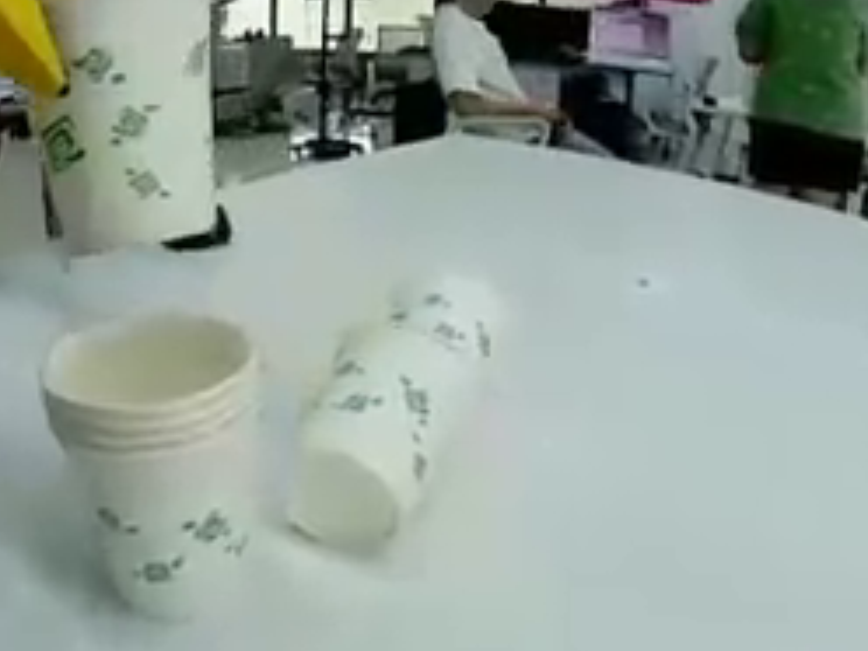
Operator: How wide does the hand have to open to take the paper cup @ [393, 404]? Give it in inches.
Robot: 2.3
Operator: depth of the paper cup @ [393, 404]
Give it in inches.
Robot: 11.7
